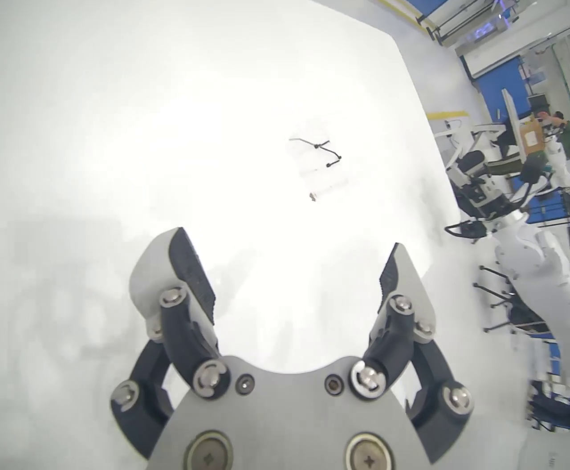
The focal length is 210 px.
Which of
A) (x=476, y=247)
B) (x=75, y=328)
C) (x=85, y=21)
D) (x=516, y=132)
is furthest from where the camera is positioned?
(x=476, y=247)

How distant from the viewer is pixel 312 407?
0.169ft

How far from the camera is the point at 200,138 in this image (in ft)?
0.701

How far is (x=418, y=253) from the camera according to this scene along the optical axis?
43.9 centimetres

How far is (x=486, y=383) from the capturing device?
201.2cm

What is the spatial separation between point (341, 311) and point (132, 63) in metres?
0.356

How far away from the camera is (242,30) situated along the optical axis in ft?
0.868

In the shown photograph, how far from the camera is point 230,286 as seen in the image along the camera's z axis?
0.676 ft

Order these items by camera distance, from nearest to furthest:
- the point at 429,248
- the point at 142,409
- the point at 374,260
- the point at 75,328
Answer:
the point at 142,409, the point at 75,328, the point at 374,260, the point at 429,248

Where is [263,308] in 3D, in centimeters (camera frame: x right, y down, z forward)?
(-2.7, 7.8, 22.3)

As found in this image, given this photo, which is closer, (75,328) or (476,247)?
(75,328)

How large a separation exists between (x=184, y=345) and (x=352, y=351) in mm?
274

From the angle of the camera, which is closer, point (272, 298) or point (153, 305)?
point (153, 305)

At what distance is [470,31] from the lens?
303.3 cm

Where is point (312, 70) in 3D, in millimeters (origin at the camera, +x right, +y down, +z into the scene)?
(36, -269, 339)

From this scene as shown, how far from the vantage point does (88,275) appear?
14.6cm

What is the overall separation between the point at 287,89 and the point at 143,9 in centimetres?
18.2

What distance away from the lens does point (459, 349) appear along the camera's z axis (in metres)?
1.811

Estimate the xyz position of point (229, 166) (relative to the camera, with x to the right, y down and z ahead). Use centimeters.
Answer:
(-6.5, -7.4, 22.9)

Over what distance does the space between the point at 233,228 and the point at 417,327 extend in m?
0.180

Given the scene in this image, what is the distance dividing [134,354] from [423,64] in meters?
3.814

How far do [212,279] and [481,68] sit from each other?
5.686 meters

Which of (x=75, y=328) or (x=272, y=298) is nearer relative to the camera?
(x=75, y=328)
